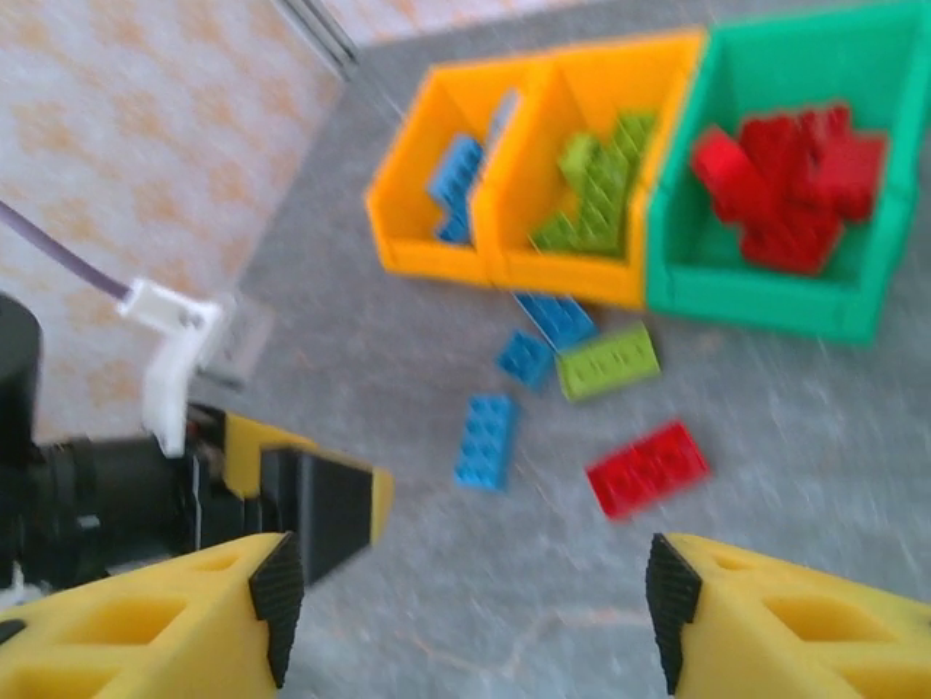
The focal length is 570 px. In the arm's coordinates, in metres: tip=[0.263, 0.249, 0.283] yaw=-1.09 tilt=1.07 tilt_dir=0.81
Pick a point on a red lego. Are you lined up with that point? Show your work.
Red lego: pixel (645, 472)
Spot straight below the gripper: (735, 634)
Error right in the picture ≈ -0.028 m
Error up in the picture ≈ 0.085 m
Picture right, in the arm's axes = (cos(yaw), sin(yaw)) = (cos(-1.09), sin(-1.09)) = (0.462, -0.887)
Picture up, in the arm's axes = (-sin(yaw), cos(yaw)) = (0.887, 0.462)
Move = error right · picture right + error up · picture up = -0.028 · (0.462, -0.887) + 0.085 · (0.887, 0.462) = (0.062, 0.064) m
New position = tip + move = (0.263, 0.249) + (0.062, 0.064) = (0.325, 0.313) m
Distance to move = √(0.062² + 0.064²) = 0.089 m
Lined up (within 0.02 m)? 0.089 ≥ 0.02, so no
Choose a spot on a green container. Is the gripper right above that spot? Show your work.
Green container: pixel (864, 54)
Spot straight below the gripper: (735, 634)
Error right in the picture ≈ 0.144 m
Error up in the picture ≈ 0.291 m
Picture right, in the arm's axes = (cos(yaw), sin(yaw)) = (cos(-1.09), sin(-1.09)) = (0.462, -0.887)
Picture up, in the arm's axes = (-sin(yaw), cos(yaw)) = (0.887, 0.462)
Move = error right · picture right + error up · picture up = 0.144 · (0.462, -0.887) + 0.291 · (0.887, 0.462) = (0.325, 0.007) m
New position = tip + move = (0.263, 0.249) + (0.325, 0.007) = (0.588, 0.256) m
Distance to move = √(0.325² + 0.007²) = 0.325 m
Lined up (within 0.02 m)? 0.325 ≥ 0.02, so no
